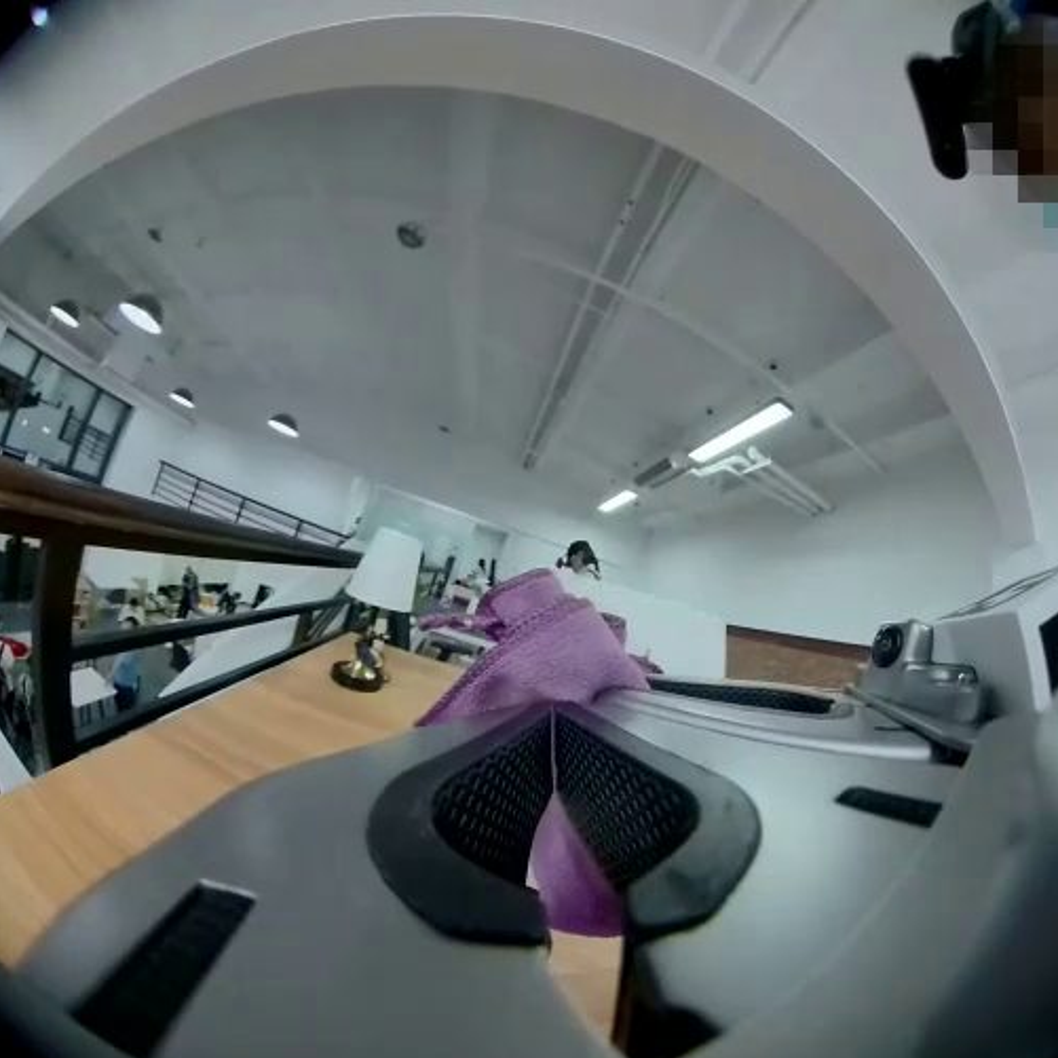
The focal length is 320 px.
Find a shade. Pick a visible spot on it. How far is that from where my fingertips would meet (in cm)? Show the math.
Where the fingertips would meet: at (572, 690), depth ≈ 11.0 cm
Shade: at (387, 575), depth ≈ 67.4 cm
Forward = object depth − fingertip depth = 67.4 − 11.0 = 56.4 cm
Right of the fingertips ≈ -37.6 cm
Down from the fingertips ≈ 1.9 cm
Distance = √(forward² + right² + down²) = √(56.4² + (-37.6)² + 1.9²) = 67.8 cm
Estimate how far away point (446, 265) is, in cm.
235.7
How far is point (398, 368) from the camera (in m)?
4.288
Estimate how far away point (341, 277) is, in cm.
257.8
